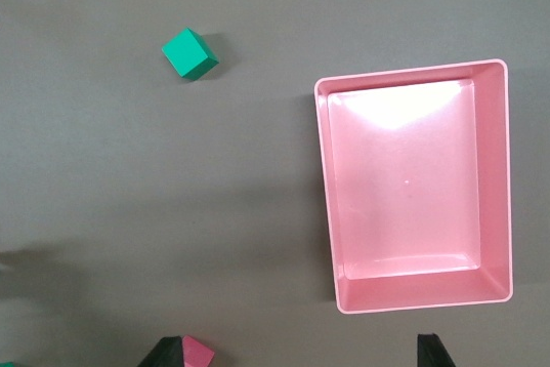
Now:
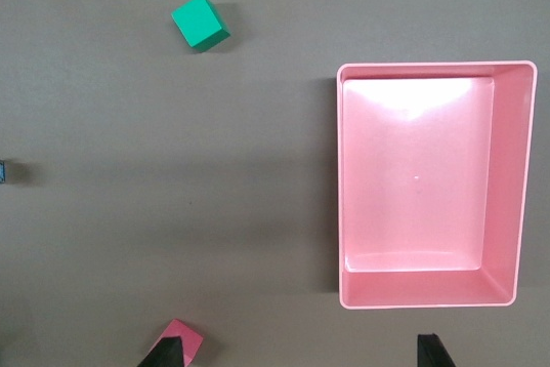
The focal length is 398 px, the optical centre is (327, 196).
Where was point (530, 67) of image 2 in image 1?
[500, 65]
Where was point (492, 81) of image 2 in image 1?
[471, 82]
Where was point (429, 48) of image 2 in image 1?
[406, 57]
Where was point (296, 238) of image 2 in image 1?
[295, 249]
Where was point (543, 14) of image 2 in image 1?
[515, 14]
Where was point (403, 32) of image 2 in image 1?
[379, 44]
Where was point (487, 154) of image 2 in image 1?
[474, 154]
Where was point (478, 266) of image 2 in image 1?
[478, 265]
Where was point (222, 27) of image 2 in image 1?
[209, 55]
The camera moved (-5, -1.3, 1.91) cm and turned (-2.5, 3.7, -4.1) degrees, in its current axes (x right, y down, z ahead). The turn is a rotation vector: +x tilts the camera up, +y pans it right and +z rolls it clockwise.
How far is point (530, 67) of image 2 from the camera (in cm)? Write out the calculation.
Same point in image 1: (500, 65)
Lens distortion: small
Without the rotation = (500, 65) rotated by (2.5, -3.7, 4.1) degrees = (482, 61)
Shift in x = 482 − 530 = -48 px
Pixels from centre = 482 − 327 = 155 px
Depth = (focal length × move right − pixels from centre × move ahead) ÷ shift = (398 × (-5) − 155 × 1.91) ÷ (-48) = (-1990 − 296.05) ÷ (-48) = -2286.05 ÷ (-48) = 47.6 cm
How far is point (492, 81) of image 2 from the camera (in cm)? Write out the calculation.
Same point in image 1: (471, 82)
Lens distortion: small
Without the rotation = (471, 82) rotated by (2.5, -3.7, 4.1) degrees = (452, 75)
Shift in x = 452 − 492 = -40 px
Pixels from centre = 452 − 327 = 125 px
Depth = (focal length × move right − pixels from centre × move ahead) ÷ shift = (398 × (-5) − 125 × 1.91) ÷ (-40) = (-1990 − 238.75) ÷ (-40) = -2228.75 ÷ (-40) = 55.7 cm
